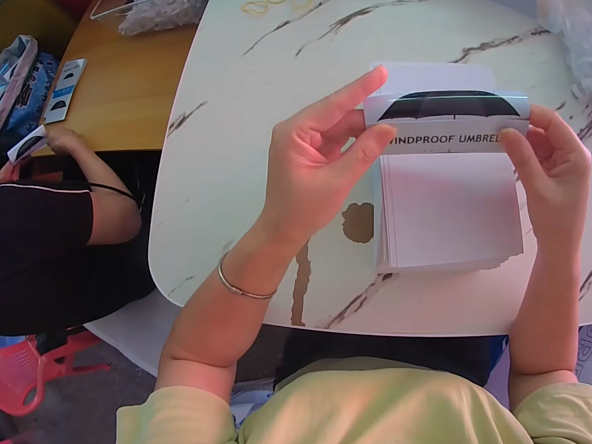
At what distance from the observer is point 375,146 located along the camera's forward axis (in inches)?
7.24

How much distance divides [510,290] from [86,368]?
1.521 meters

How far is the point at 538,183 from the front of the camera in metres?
0.157

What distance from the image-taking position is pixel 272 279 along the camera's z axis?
24.4 cm

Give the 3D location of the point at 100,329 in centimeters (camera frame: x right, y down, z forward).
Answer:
(-61.1, 33.1, 75.2)

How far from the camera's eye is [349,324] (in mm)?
304

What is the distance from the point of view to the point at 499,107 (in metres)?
0.160

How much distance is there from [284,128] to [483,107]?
13.5cm

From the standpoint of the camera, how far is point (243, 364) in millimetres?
1067

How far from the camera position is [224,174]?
0.339m

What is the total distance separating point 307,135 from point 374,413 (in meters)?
0.218

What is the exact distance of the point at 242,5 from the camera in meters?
0.360

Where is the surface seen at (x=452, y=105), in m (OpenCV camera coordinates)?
(0.101, -0.076, 0.169)

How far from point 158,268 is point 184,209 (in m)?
0.082

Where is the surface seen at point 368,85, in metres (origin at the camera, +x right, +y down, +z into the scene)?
(0.044, -0.085, 0.172)

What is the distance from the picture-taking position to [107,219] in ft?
1.513
